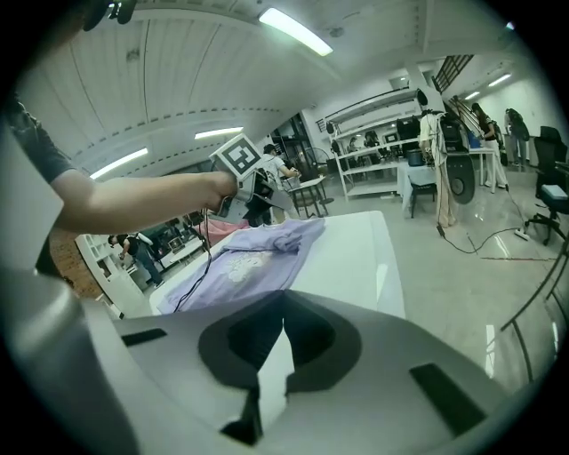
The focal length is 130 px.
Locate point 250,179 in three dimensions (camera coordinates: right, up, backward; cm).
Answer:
(-5.9, 8.3, -23.0)

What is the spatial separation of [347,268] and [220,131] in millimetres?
3445

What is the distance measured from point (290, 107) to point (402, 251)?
4228 mm

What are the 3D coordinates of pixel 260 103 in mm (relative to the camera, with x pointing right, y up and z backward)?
(-538, 2871, -2465)

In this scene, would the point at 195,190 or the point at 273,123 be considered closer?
the point at 195,190

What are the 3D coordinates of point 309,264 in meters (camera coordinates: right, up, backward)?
(0.064, -0.091, -0.311)

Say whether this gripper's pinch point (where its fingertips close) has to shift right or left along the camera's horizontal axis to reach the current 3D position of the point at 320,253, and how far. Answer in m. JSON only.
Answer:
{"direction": "right", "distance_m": 0.102}

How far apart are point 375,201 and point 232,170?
9.556ft

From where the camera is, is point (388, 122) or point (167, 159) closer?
point (388, 122)

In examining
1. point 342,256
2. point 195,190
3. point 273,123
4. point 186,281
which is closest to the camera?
point 195,190

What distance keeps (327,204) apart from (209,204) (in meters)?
3.23

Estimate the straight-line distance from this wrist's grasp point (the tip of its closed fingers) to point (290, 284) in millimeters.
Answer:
181

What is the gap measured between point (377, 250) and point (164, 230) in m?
4.83

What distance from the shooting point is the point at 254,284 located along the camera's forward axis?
0.31 m

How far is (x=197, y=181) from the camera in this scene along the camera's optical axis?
0.704 feet

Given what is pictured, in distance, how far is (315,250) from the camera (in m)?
0.36

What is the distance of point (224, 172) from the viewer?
0.23 meters

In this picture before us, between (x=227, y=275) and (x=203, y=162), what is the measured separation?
16.420ft

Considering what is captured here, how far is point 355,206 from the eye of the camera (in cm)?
249.0

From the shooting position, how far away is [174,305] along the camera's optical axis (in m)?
0.33

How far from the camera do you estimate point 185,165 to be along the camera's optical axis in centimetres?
353.4

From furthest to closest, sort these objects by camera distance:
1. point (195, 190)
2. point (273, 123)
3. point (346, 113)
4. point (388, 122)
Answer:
point (273, 123) > point (346, 113) > point (388, 122) > point (195, 190)

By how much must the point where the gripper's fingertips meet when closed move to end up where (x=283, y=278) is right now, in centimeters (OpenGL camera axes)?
(0.7, -6.6, -18.7)

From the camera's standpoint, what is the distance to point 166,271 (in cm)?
301.8

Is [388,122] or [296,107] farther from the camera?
[296,107]

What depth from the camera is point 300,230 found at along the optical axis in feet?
1.47

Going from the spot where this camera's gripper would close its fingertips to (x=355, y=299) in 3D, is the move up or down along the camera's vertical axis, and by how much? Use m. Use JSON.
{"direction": "down", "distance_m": 0.064}
